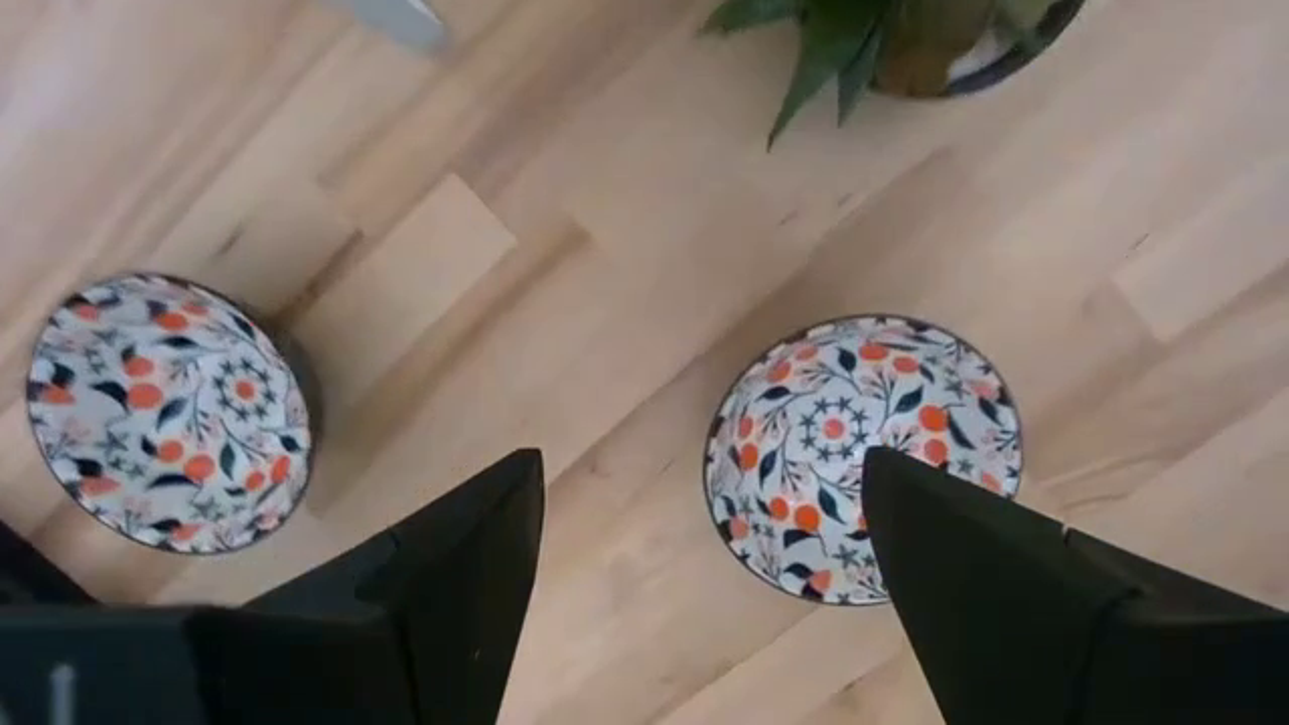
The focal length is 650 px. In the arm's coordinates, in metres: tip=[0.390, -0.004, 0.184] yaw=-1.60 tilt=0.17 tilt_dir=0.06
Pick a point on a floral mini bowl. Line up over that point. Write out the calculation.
Floral mini bowl: pixel (875, 381)
Going straight down, the gripper lands at: (679, 336)
Error right in the image ≈ 0.086 m
Error up in the image ≈ -0.019 m
Image right, in the arm's axes = (cos(yaw), sin(yaw)) = (cos(-1.60), sin(-1.60)) = (-0.029, -1.000)
Image up, in the arm's axes = (-sin(yaw), cos(yaw)) = (1.000, -0.029)
Move = error right · image right + error up · image up = 0.086 · (-0.029, -1.000) + (-0.019) · (1.000, -0.029) = (-0.021, -0.085) m
New position = tip + move = (0.390, -0.004) + (-0.021, -0.085) = (0.369, -0.089) m
Length of the move = √((-0.021)² + (-0.085)²) = 0.088 m
Already lined up (within 0.02 m)? 0.088 ≥ 0.02, so no
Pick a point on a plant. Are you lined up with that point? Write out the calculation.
Plant: pixel (889, 43)
Going straight down, the gripper lands at: (679, 336)
Error right in the image ≈ 0.058 m
Error up in the image ≈ 0.099 m
Image right, in the arm's axes = (cos(yaw), sin(yaw)) = (cos(-1.60), sin(-1.60)) = (-0.029, -1.000)
Image up, in the arm's axes = (-sin(yaw), cos(yaw)) = (1.000, -0.029)
Move = error right · image right + error up · image up = 0.058 · (-0.029, -1.000) + 0.099 · (1.000, -0.029) = (0.097, -0.061) m
New position = tip + move = (0.390, -0.004) + (0.097, -0.061) = (0.487, -0.065) m
Length of the move = √(0.097² + (-0.061)²) = 0.115 m
Lined up (within 0.02 m)? 0.115 ≥ 0.02, so no
